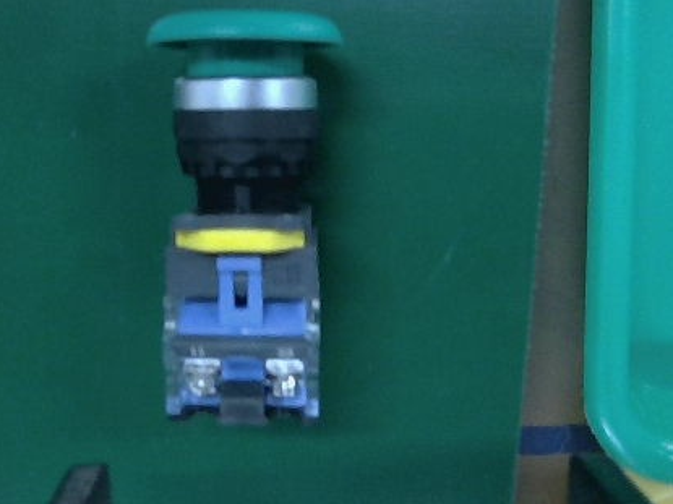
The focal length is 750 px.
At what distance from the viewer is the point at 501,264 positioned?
0.560 ft

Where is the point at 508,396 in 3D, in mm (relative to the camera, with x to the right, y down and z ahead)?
(39, 32, 176)

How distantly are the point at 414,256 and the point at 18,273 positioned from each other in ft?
0.291

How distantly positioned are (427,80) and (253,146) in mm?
44

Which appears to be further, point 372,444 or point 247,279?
point 372,444

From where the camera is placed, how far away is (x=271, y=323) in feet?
0.492

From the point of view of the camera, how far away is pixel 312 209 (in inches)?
6.46

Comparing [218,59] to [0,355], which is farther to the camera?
[0,355]

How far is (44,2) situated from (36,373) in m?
0.083

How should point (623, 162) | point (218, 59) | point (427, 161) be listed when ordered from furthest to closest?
point (623, 162), point (427, 161), point (218, 59)

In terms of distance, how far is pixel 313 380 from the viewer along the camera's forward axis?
153 mm

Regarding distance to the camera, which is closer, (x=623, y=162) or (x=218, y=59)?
(x=218, y=59)

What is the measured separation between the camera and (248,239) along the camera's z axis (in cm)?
14.5

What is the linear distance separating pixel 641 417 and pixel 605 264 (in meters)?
0.047

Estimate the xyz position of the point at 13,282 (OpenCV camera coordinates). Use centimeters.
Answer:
(-7.3, 0.7, 16.6)

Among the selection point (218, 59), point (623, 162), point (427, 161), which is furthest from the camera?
point (623, 162)

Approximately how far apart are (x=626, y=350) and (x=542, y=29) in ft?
0.327

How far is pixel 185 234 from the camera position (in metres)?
0.146

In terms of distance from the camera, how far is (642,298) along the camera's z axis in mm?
242

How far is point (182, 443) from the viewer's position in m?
0.175

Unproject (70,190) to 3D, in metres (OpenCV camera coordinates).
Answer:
(-0.059, -0.014, 0.163)

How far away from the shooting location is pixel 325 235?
168mm

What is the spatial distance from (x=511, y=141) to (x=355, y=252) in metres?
0.041
